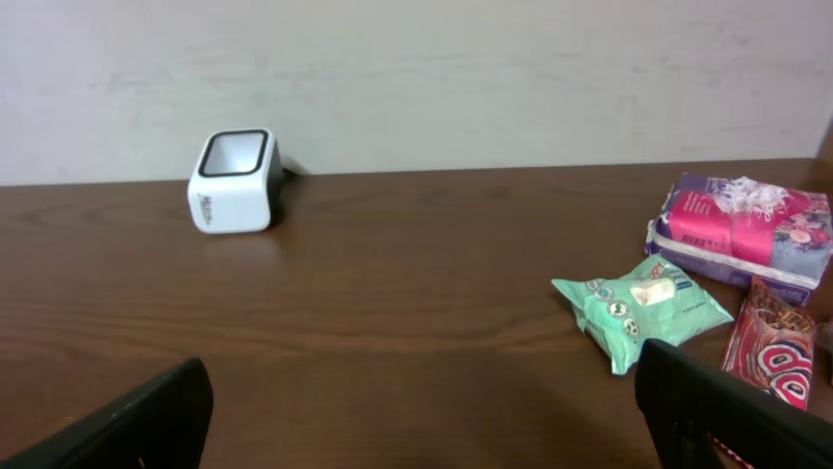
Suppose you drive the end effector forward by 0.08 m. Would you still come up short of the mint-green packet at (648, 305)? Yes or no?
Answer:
yes
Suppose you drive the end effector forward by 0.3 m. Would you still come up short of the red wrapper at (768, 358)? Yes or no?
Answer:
no
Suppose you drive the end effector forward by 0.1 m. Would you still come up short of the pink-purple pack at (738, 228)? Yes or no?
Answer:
yes
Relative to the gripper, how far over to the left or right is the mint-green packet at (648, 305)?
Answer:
Close to 0.171 m right.
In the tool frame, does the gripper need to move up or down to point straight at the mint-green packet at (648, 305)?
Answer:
The gripper should go down.
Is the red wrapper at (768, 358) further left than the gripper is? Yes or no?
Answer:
no
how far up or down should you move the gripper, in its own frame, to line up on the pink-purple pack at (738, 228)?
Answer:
Shift 0.072 m down.
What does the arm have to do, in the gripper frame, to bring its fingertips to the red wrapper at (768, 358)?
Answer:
The gripper should go 0.238 m right, 0.122 m down and 0.150 m forward.
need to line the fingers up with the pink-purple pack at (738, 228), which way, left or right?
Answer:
Right for the pink-purple pack at (738, 228).
